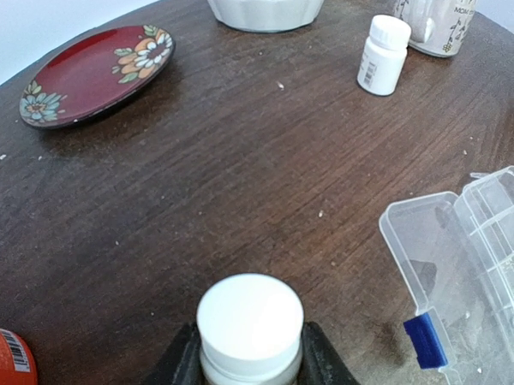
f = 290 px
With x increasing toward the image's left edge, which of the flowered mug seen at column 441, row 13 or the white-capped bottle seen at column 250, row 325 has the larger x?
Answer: the white-capped bottle
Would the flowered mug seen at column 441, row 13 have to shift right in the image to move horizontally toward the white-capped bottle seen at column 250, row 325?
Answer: no
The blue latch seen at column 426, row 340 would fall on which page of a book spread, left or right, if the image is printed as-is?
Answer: right
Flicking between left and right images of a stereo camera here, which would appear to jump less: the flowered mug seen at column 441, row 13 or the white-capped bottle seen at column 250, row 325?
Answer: the flowered mug
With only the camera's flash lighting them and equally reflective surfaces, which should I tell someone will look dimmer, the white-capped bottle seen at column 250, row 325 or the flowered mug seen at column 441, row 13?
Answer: the flowered mug
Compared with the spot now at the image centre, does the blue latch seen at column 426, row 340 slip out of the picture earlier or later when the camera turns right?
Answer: later
